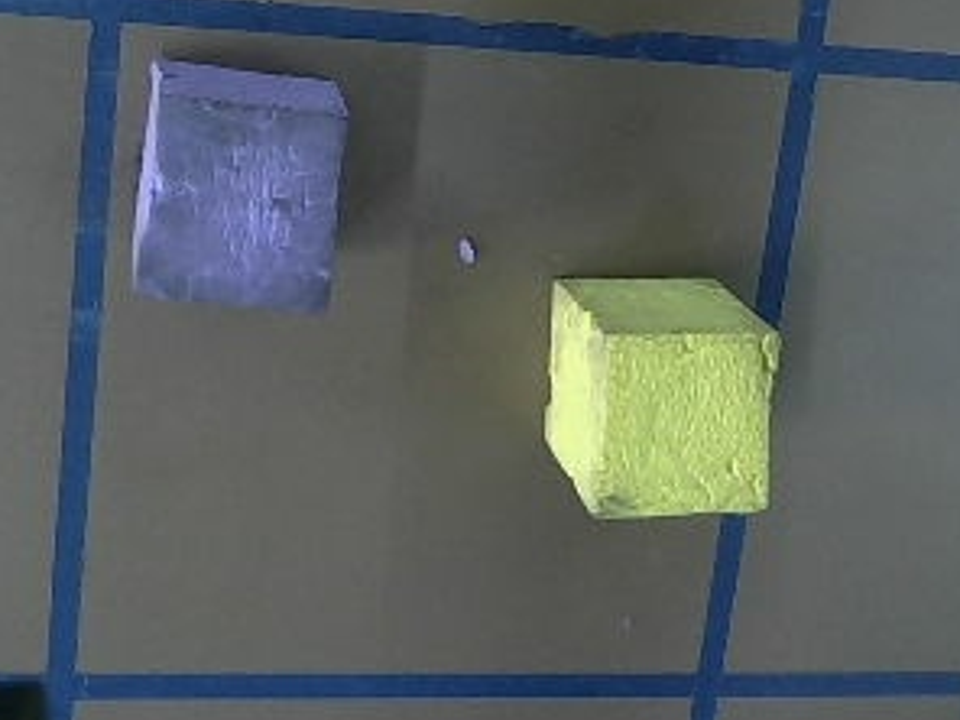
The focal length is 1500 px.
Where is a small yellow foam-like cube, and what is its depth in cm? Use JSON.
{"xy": [660, 364], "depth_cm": 46.8}
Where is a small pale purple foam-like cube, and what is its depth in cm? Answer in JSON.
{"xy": [235, 225], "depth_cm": 44.0}
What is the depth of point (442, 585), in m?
0.54
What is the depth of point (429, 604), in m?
0.54
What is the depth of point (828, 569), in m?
0.56
